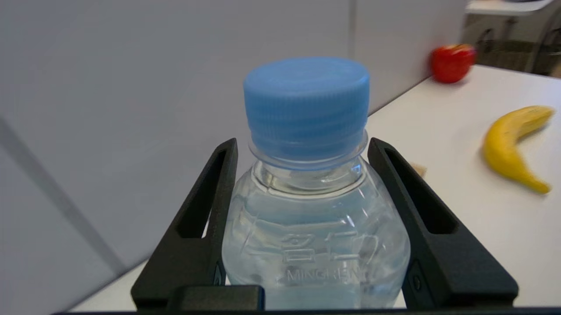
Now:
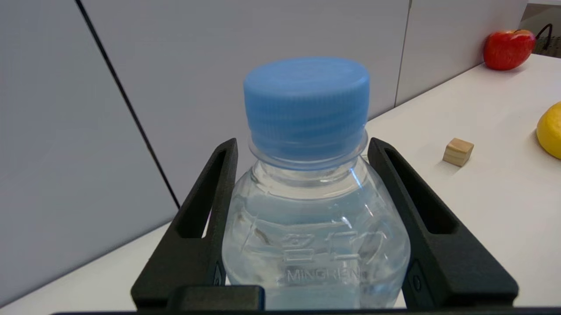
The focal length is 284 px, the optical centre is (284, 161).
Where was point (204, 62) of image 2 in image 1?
[125, 110]
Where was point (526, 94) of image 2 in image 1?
[472, 107]
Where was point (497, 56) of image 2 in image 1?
[443, 70]
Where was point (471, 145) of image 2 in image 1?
[424, 169]
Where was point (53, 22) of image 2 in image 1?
out of view
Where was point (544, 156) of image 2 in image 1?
[490, 174]
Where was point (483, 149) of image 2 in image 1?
[435, 170]
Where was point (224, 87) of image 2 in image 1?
[155, 132]
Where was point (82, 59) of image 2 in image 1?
out of view
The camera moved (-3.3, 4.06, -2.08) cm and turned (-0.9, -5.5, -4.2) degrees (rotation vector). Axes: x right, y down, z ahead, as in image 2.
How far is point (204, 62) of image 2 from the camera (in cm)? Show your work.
In image 1: (125, 110)
Lens distortion: small
Corrected for the turn = (125, 110) rotated by (0.9, 5.5, 4.2) degrees = (163, 98)
Parallax in x = 163 − 204 = -41 px
Pixels from centre = 163 − 284 = -121 px
Depth = (focal length × move right − pixels from centre × move ahead) / parallax = (284 × (-3.3) − (-121) × (-2.08)) / (-41) = (-937.2 − 251.68) / (-41) = -1188.88 / (-41) = 29.0 cm
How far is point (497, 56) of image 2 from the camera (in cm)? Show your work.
In image 1: (443, 70)
Lens distortion: small
Corrected for the turn = (443, 70) rotated by (0.9, 5.5, 4.2) degrees = (489, 73)
Parallax in y = 73 − 56 = 17 px
Pixels from centre = 73 − 161 = -88 px
Depth = (focal length × move down − pixels from centre × move ahead) / parallax = (284 × 4.06 − (-88) × (-2.08)) / 17 = (1153.04 − 183.04) / 17 = 970 / 17 = 57.1 cm
